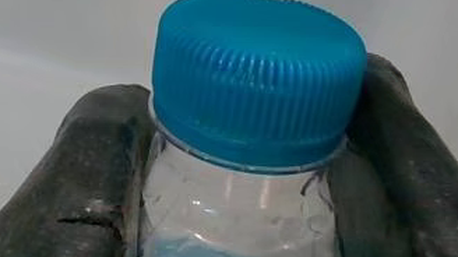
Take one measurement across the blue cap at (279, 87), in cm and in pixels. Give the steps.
Physical span ≈ 2.8 cm
Edge pixels: (153, 63), (354, 102)
Span in the image = √((354 - 153)² + (102 - 63)²) = 205 px
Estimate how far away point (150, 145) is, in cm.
7.8
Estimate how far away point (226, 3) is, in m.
0.085
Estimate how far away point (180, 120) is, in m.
0.074
